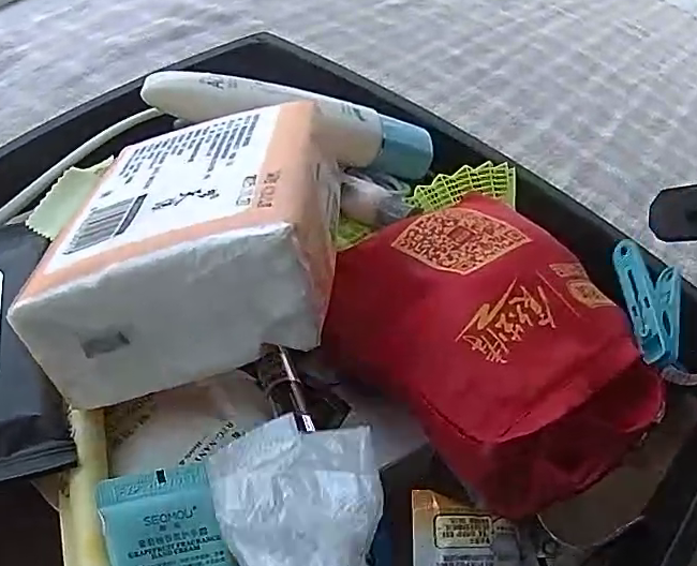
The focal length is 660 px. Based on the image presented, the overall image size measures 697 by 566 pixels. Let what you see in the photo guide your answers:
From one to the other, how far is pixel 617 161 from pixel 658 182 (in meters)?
0.035

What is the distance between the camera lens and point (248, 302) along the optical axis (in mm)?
162

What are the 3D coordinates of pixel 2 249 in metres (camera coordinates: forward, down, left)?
(0.250, -0.022, 0.143)

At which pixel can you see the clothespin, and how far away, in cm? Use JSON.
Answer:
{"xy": [650, 313], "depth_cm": 24.5}

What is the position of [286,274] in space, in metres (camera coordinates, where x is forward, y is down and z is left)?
(0.157, -0.002, 0.015)

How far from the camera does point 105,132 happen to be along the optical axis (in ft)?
0.981

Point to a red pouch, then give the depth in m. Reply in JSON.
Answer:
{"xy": [489, 334], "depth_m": 0.195}

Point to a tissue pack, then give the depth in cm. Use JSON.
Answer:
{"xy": [178, 249], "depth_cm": 15.5}

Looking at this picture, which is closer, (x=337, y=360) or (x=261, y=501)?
(x=261, y=501)

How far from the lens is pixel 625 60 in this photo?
60.9 centimetres

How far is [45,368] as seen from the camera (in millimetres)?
173

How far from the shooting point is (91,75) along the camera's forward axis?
432 millimetres

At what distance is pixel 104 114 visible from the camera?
1.060 ft

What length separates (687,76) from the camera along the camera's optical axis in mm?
633

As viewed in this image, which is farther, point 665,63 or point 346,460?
point 665,63

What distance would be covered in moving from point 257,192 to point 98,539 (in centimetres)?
10.2

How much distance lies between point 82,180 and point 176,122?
56 millimetres

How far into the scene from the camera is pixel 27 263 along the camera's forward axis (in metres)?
0.241

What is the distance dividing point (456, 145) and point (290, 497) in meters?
0.230

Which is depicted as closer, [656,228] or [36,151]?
[656,228]
